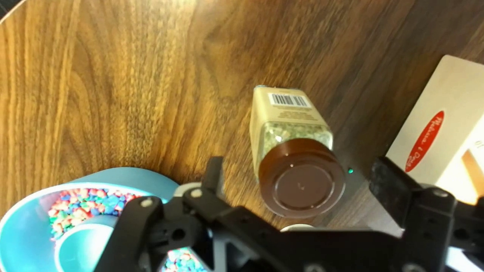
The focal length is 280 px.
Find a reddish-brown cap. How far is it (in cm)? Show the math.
Pixel: (301, 174)
Endpoints: (261, 191), (340, 165)
Apparent span = √((340 − 261)² + (191 − 165)²) = 83 px
Actual span ≈ 4.3 cm
Distance = focal length × actual span / apparent span = 280 × 4.3 / 83 = 14.5 cm
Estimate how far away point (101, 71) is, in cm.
21.9
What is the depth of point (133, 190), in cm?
19.2
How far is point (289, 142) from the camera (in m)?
0.148
